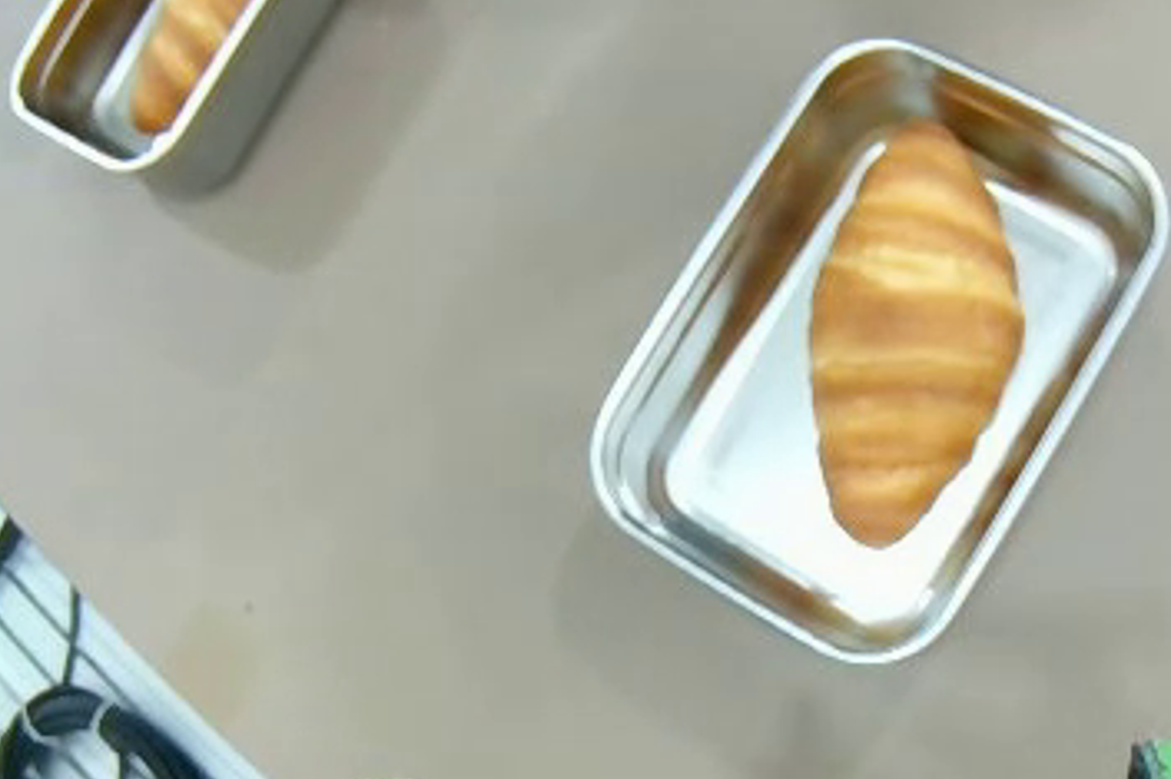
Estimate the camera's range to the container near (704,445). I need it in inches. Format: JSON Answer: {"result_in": 17}
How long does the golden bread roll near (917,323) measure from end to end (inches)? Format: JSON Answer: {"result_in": 5}
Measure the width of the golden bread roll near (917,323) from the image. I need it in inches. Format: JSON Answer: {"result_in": 3}
